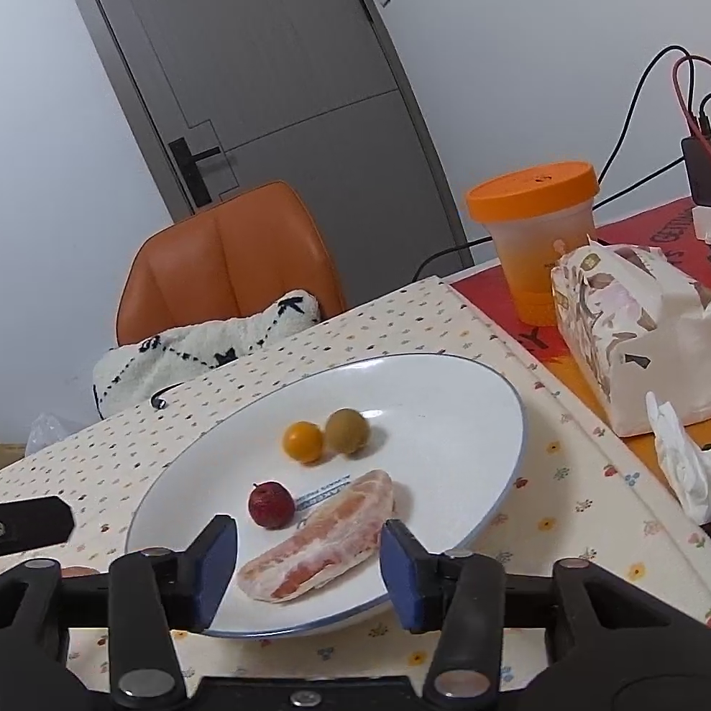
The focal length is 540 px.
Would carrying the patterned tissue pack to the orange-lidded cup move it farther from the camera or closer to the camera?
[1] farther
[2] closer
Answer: 1
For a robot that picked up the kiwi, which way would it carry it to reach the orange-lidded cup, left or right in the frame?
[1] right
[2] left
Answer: 1
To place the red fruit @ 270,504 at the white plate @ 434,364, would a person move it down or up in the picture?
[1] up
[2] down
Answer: 1
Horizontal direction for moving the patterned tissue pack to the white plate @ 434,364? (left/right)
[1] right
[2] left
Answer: 2
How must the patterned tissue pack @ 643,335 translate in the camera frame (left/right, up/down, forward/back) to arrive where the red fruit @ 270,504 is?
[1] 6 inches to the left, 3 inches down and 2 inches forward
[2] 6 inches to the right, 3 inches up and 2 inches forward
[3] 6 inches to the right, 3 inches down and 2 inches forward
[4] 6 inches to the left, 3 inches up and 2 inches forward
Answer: 1
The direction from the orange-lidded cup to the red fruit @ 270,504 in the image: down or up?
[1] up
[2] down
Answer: 2
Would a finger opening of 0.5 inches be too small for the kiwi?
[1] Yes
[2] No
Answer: 1
